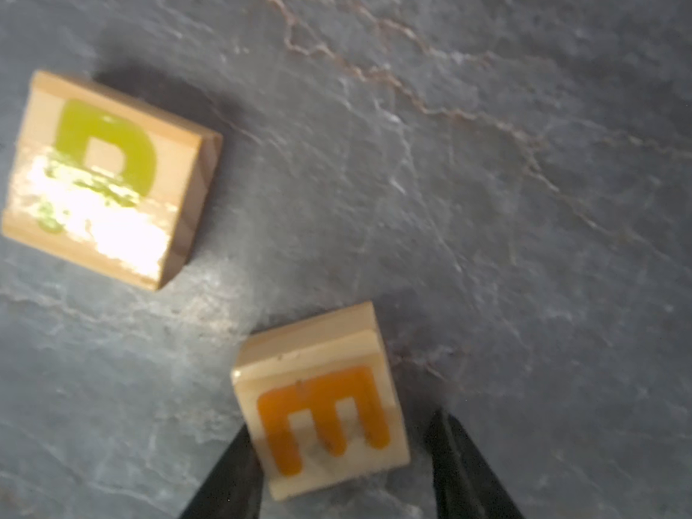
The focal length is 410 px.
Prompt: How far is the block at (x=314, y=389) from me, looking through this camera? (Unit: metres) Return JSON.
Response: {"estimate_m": 0.081}

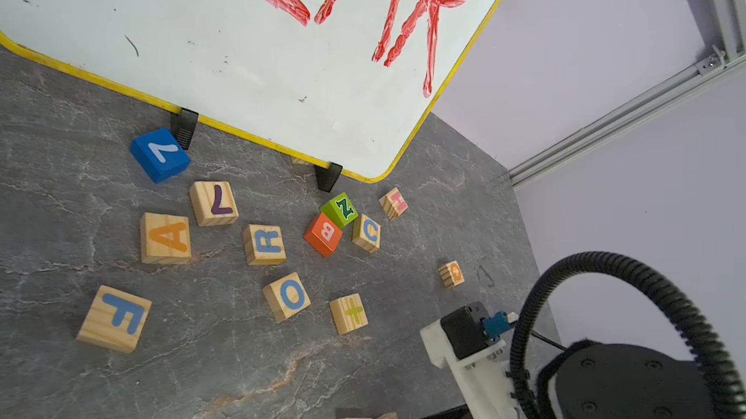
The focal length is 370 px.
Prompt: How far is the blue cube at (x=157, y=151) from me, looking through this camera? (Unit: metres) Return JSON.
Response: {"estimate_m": 0.277}

